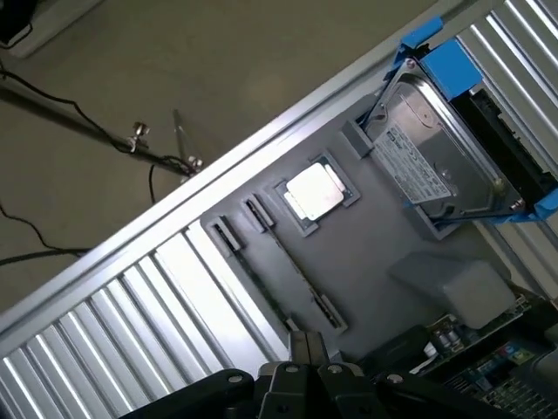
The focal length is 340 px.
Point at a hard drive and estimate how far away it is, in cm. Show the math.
Position in the image: (427, 148)
Edges: (382, 93), (479, 216)
Size in the image = √((479 - 382)² + (216 - 93)²) = 157 px
Real size ≈ 10.1 cm
Distance from the camera = focal length · real size / size in the image = 340 · 10.1 / 157 = 21.9 cm
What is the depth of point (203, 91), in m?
1.22
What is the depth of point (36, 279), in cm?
120.6
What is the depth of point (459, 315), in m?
0.18
